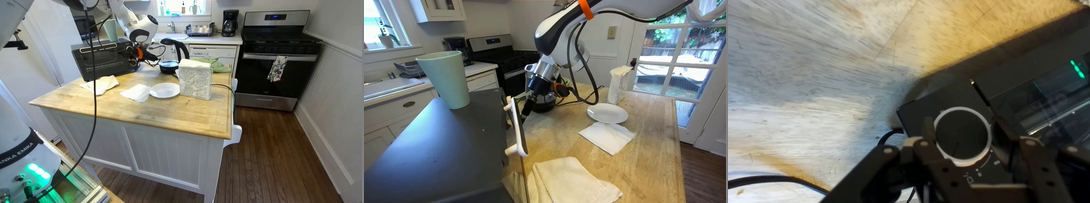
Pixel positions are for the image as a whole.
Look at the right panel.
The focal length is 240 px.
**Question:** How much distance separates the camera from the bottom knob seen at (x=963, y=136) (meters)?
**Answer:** The depth is 0.174 meters.

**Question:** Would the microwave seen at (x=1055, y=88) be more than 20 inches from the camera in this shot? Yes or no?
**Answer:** no

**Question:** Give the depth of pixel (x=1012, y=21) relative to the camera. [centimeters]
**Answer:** It's 22.4 centimeters away.

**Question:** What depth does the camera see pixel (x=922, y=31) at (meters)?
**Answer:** 0.192 meters, roughly.

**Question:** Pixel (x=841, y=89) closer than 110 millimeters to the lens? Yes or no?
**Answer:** no

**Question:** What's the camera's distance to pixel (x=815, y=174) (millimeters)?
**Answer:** Looks like 293 millimeters.

